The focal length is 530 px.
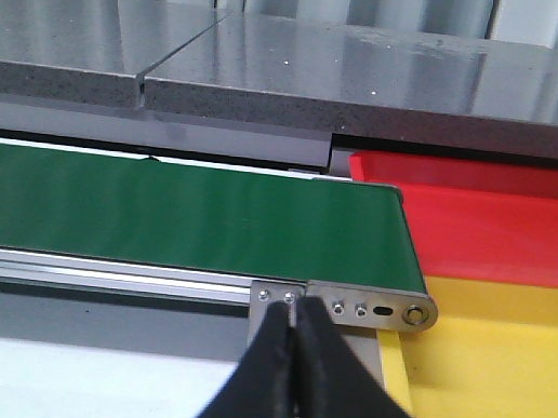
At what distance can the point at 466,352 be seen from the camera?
37.7cm

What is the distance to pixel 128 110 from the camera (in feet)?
2.075

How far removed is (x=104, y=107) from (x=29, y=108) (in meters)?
0.091

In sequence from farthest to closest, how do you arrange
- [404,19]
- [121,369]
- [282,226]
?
[404,19]
[282,226]
[121,369]

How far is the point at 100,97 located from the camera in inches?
24.19

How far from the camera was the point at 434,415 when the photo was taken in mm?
327

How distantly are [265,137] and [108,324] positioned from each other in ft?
1.056

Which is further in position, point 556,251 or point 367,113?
point 367,113

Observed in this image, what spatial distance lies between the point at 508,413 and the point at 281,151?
1.291 ft

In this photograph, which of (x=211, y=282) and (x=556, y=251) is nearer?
(x=211, y=282)

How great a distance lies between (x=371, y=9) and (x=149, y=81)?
0.751 m

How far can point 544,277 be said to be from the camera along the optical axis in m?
0.415

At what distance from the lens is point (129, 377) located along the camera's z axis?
0.340 m

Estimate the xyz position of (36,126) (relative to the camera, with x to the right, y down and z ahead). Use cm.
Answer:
(-29.5, -10.0, 65.7)

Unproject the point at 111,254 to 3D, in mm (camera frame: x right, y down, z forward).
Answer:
(-103, 28, 332)

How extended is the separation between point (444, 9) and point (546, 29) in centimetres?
22.0

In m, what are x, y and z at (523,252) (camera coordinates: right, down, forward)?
(0.235, 0.041, 0.510)

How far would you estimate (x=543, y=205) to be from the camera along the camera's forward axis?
0.609 meters

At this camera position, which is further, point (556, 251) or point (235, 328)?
point (556, 251)

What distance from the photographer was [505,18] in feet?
3.744

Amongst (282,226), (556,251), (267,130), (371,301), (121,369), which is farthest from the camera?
(267,130)

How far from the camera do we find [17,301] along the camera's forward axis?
394mm

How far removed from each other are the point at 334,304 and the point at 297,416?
0.751 feet
